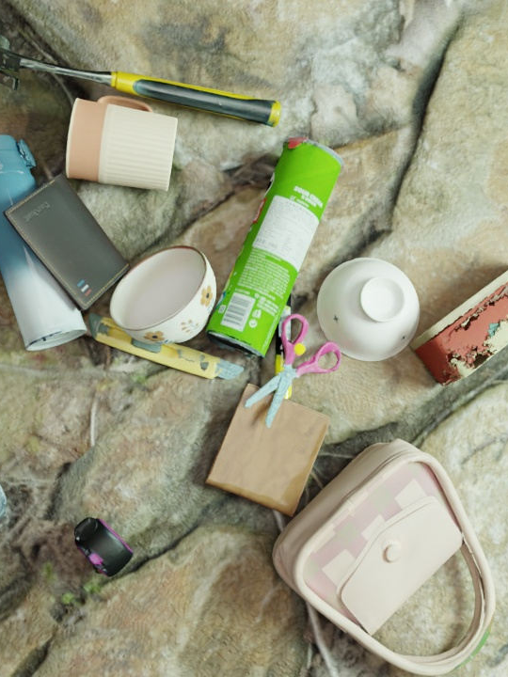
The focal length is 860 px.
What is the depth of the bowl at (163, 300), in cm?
89.3
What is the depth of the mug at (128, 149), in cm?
91.8
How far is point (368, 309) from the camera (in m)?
0.905
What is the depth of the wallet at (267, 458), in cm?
91.2
